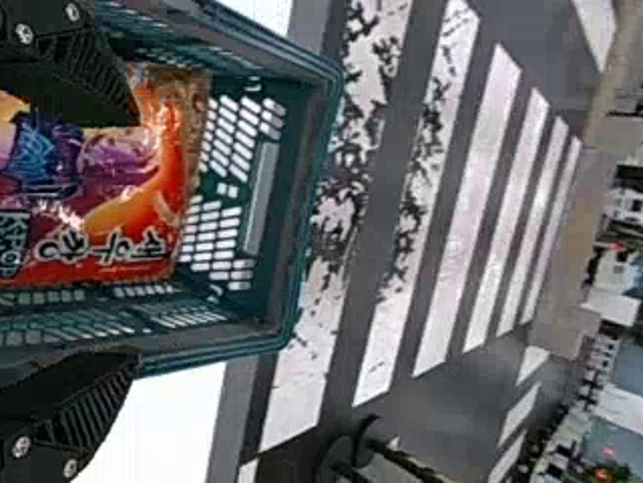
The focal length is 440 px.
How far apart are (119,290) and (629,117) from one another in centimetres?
641.7

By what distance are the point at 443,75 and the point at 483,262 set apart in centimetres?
177.7

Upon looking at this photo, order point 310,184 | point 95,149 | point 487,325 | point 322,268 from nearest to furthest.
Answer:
point 95,149 < point 310,184 < point 322,268 < point 487,325

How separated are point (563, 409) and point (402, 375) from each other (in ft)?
34.087

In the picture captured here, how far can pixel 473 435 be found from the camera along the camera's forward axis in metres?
4.859

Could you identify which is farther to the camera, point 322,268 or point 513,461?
point 513,461

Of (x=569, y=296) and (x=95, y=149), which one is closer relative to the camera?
(x=95, y=149)

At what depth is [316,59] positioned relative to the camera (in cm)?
28.4

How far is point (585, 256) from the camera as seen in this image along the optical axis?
6.735 m

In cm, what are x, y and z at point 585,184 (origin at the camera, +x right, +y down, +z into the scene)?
(346.9, -75.6, 592.0)

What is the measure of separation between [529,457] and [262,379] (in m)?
8.267

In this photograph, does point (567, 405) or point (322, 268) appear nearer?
point (322, 268)

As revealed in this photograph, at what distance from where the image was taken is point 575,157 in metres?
5.291

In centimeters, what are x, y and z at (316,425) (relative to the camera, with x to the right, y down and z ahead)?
(-2.9, 93.2, 220.7)

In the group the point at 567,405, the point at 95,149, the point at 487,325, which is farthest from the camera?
the point at 567,405

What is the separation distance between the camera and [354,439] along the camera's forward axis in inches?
101.98

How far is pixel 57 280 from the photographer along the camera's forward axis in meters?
0.284

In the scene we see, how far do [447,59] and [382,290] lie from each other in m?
1.262

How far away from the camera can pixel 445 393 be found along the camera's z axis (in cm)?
372.6

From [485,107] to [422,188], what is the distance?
0.838 metres

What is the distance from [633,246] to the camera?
7.831m

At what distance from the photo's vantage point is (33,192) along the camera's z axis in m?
0.246

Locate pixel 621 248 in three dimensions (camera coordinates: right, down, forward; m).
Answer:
(5.052, 0.119, 7.614)
